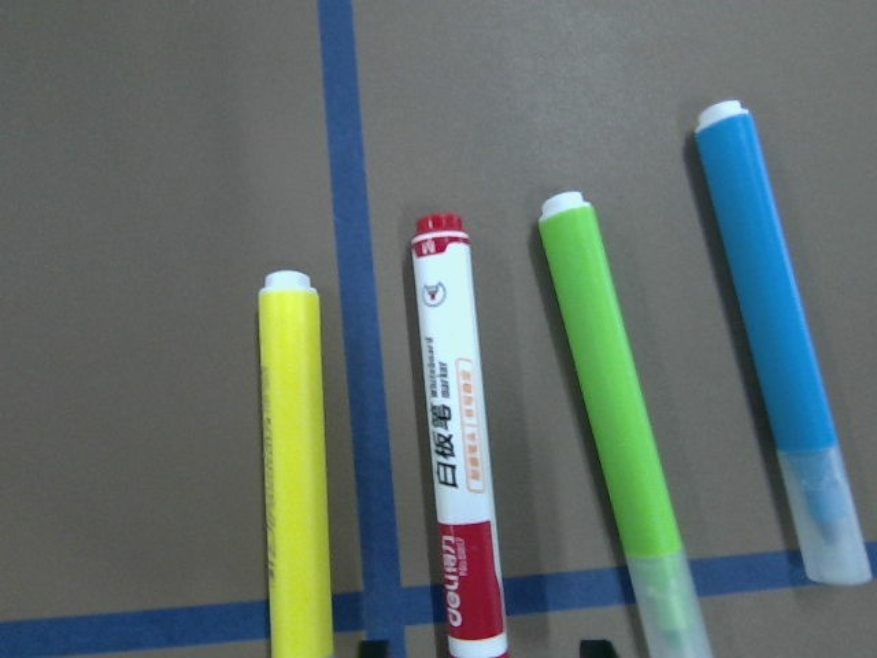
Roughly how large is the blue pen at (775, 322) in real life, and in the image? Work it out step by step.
Real span ≈ 13.4 cm
Endpoints: (719, 103), (842, 584)
Span in pixels = √((842 - 719)² + (584 - 103)²) = 496 px
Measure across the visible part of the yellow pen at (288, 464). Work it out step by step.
Real span ≈ 1.5 cm
Endpoints: (264, 465), (325, 463)
Span in pixels = √((325 - 264)² + (465 - 463)²) = 61 px
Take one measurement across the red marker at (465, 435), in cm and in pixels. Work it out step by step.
Real span ≈ 1.5 cm
Endpoints: (431, 439), (487, 434)
Span in pixels = √((487 - 431)² + (439 - 434)²) = 56 px
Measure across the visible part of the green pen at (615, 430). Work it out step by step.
Real span ≈ 1.5 cm
Endpoints: (593, 437), (650, 421)
Span in pixels = √((650 - 593)² + (437 - 421)²) = 59 px
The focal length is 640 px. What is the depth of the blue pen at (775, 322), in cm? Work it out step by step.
Depth = focal length · real span / span in pixels = 640 · 13.4 / 496 = 17.3 cm
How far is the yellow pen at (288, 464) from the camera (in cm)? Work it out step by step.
Depth = focal length · real span / span in pixels = 640 · 1.5 / 61 = 15.7 cm
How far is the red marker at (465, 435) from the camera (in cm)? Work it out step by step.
Depth = focal length · real span / span in pixels = 640 · 1.5 / 56 = 17.1 cm
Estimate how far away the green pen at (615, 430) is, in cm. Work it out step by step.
Depth = focal length · real span / span in pixels = 640 · 1.5 / 59 = 16.3 cm
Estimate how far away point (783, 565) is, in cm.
17.6
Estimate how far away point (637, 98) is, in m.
0.188
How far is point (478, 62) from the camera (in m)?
0.187
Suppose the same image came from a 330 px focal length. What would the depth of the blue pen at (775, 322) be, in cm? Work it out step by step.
Depth = focal length · real span / span in pixels = 330 · 13.4 / 496 = 8.9 cm
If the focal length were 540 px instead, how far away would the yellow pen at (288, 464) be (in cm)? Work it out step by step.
Depth = focal length · real span / span in pixels = 540 · 1.5 / 61 = 13.3 cm
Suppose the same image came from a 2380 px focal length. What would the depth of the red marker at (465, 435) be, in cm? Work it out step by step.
Depth = focal length · real span / span in pixels = 2380 · 1.5 / 56 = 63.8 cm
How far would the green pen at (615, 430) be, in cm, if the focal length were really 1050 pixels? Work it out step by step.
Depth = focal length · real span / span in pixels = 1050 · 1.5 / 59 = 26.7 cm
